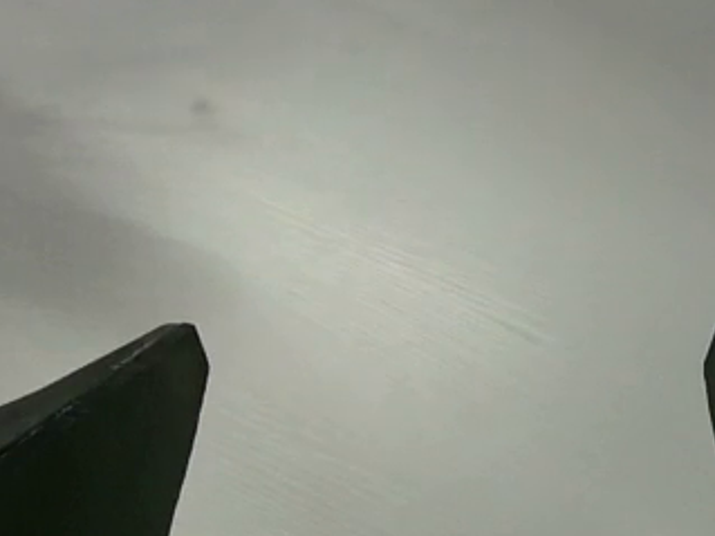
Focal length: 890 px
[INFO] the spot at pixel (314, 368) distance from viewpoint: 482mm.
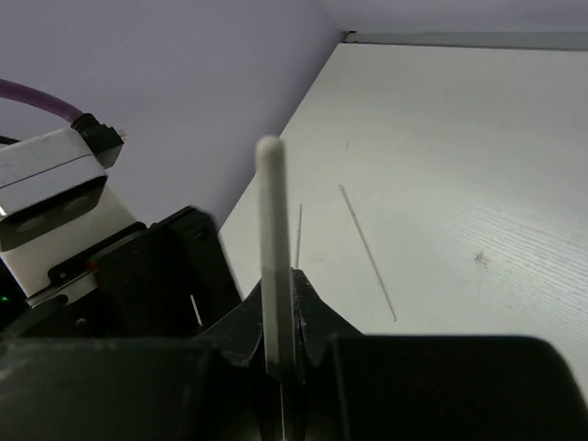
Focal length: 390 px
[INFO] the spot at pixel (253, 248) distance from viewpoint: 685mm.
